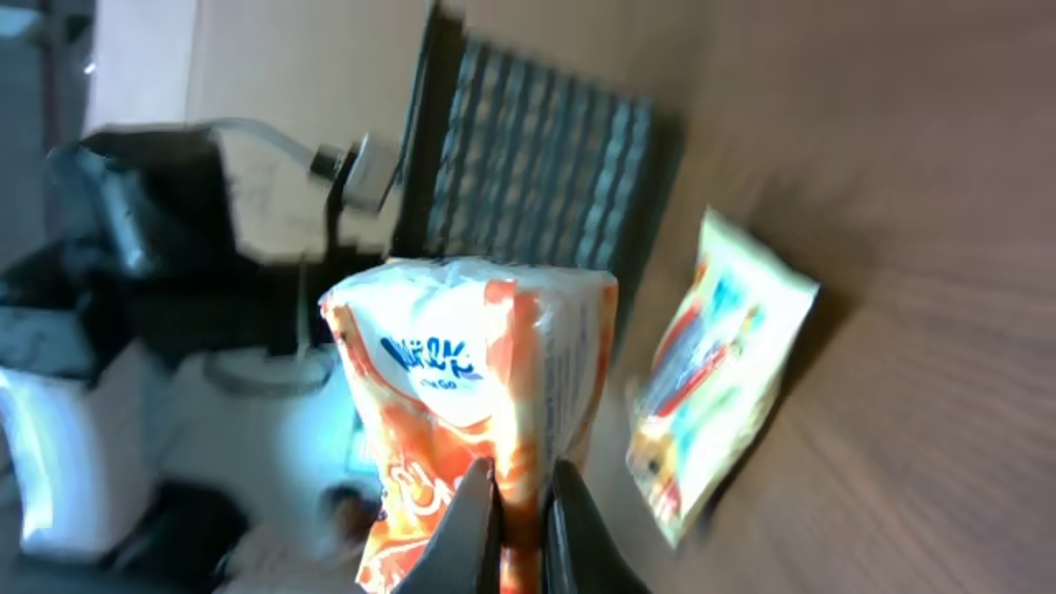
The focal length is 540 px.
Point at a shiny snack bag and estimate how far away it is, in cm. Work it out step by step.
Location: (705, 398)
Opposite edges: (654, 363), (770, 407)
Size in pixels = √((770 − 654)² + (407 − 363)²) = 124 px
Actual size ≈ 8.4 cm
Distance = focal length × actual size / size in pixels = 540 × 8.4 / 124 = 36.6 cm
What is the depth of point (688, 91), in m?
0.579
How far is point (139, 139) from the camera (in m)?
0.264
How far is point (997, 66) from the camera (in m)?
0.233
